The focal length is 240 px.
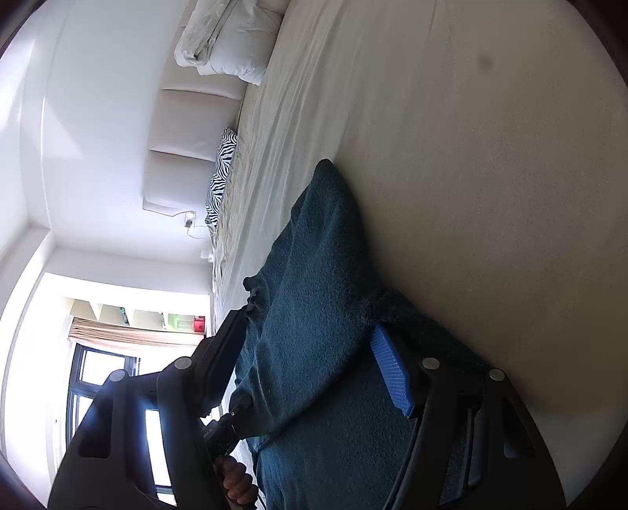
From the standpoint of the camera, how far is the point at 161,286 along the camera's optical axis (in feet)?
6.395

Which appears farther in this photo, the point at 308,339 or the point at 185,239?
the point at 185,239

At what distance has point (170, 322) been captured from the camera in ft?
7.599

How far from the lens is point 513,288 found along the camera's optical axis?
6.4 cm

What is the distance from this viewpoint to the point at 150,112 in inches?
48.93

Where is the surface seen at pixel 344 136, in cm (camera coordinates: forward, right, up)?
(18.6, 3.1, 9.7)

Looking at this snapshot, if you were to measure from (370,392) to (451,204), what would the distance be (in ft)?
0.353

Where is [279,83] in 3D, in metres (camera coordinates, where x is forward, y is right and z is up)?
(0.470, -0.067, 0.397)

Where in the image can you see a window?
[102, 376]

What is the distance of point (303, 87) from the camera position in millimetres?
290

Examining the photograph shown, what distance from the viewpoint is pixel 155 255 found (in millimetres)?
2085

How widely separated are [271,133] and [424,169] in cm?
39.3

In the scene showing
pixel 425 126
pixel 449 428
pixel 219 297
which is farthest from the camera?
pixel 219 297

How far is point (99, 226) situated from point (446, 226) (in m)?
2.606

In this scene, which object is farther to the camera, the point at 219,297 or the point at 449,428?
the point at 219,297

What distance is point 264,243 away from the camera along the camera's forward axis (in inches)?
14.97

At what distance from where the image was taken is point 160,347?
2.179m
